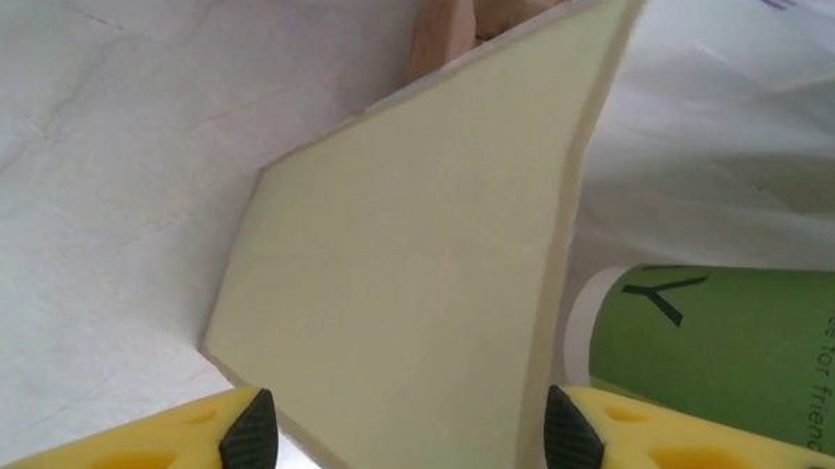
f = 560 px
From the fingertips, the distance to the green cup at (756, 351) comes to 0.120 m.
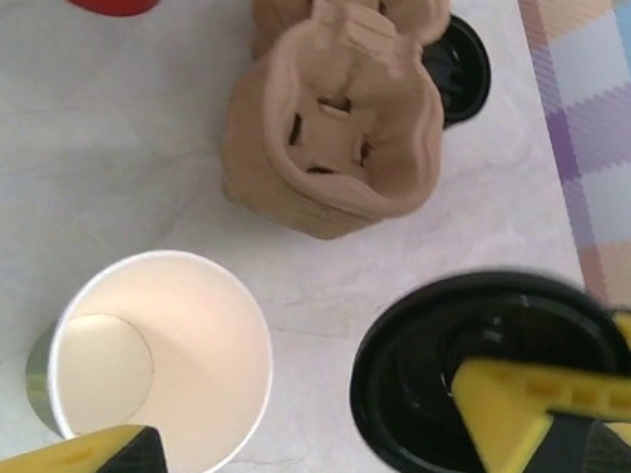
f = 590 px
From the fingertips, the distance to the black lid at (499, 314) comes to 0.098 m.
